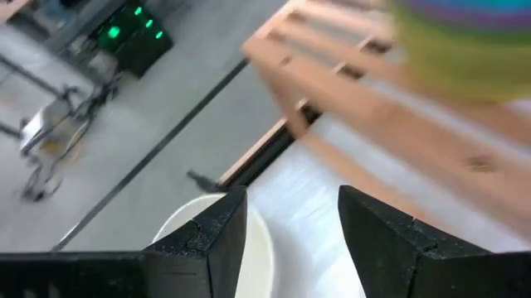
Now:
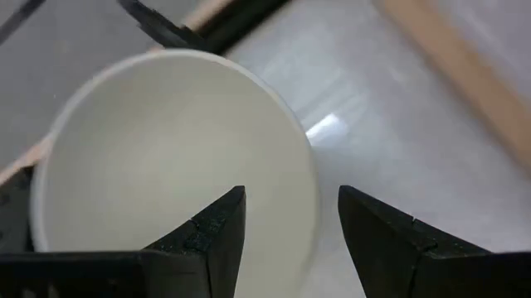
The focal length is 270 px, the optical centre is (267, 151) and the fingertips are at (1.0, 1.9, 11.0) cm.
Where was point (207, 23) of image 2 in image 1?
[230, 177]
